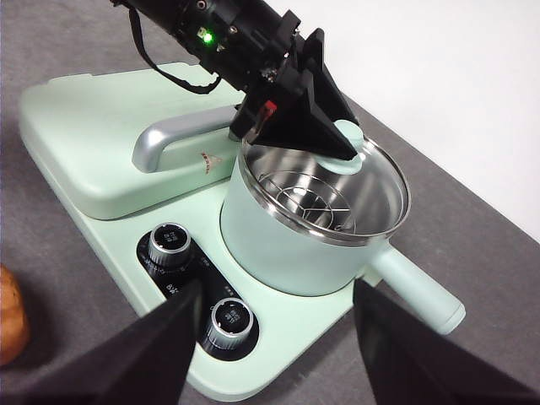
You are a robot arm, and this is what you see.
From the wrist camera's view, if the gripper slides right, is it moving away from or toward the orange-brown potato?
Answer: away from
From the camera's view, which of left or right makes the statement 'the lid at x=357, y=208 lies to the ___ of the orange-brown potato' true?
Answer: right
Where, right or left, would the lid be in a top-bottom flipped copy of the picture?
Answer: right
